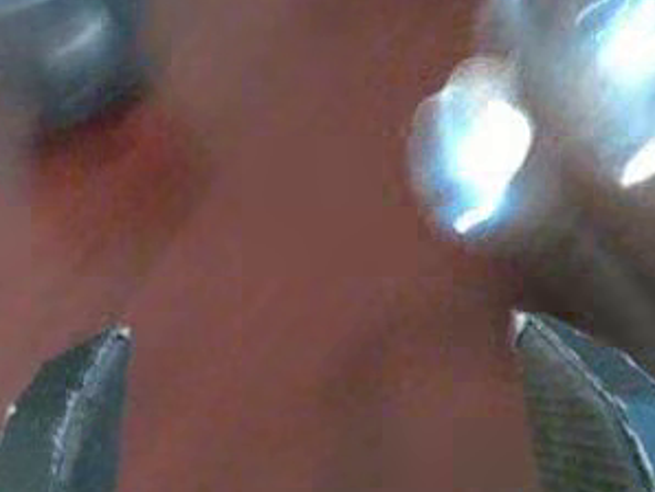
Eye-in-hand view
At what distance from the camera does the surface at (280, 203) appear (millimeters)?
302 mm.
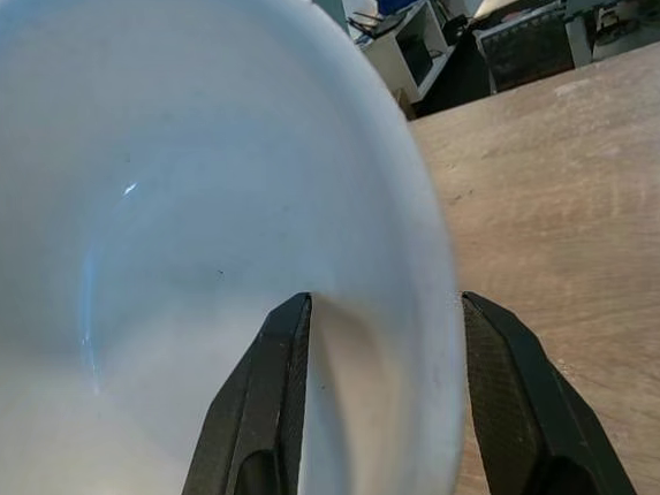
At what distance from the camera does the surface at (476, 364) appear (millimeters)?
88 mm.
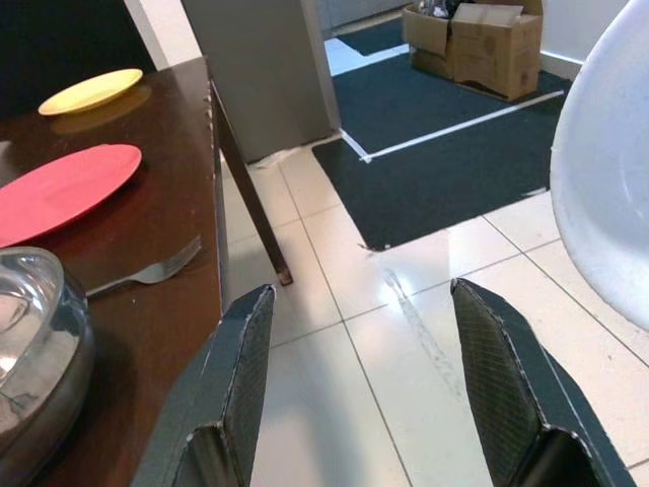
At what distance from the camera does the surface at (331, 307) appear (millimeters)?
1119 mm.
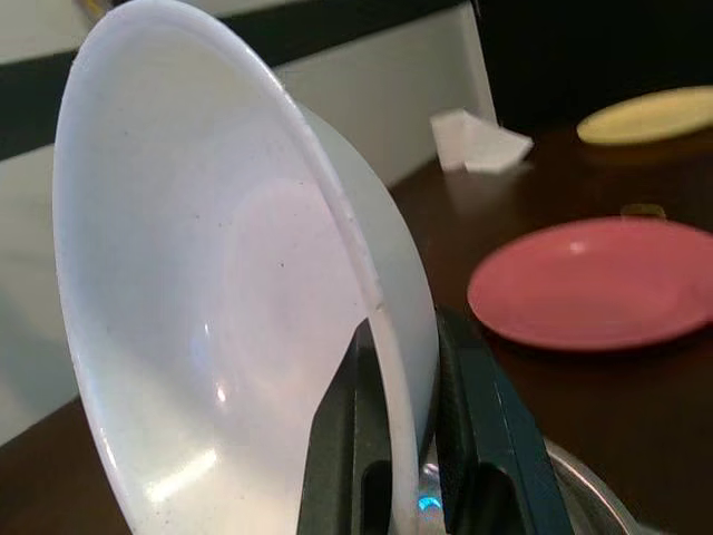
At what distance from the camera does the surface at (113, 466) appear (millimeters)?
148 mm.
